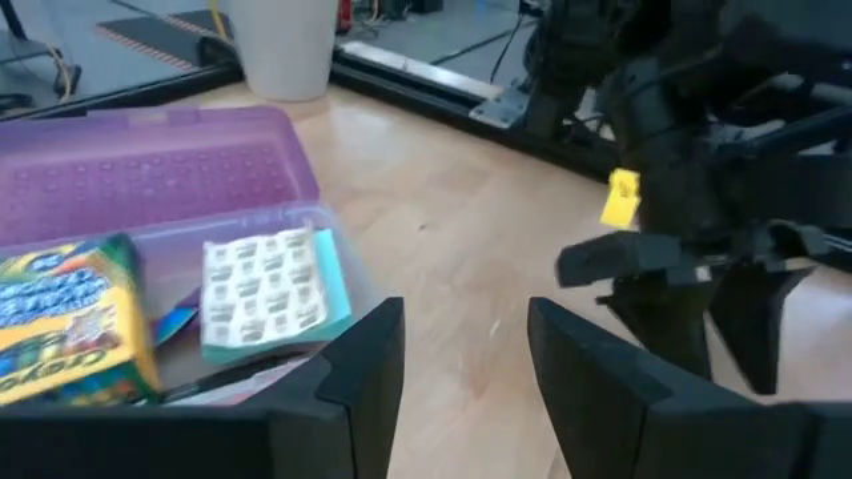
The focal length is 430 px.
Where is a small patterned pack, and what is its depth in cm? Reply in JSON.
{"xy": [266, 288], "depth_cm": 24.0}
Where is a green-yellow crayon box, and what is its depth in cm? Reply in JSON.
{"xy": [60, 326], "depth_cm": 19.7}
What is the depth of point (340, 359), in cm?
7.2
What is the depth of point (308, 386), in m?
0.06
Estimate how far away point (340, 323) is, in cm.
22.9
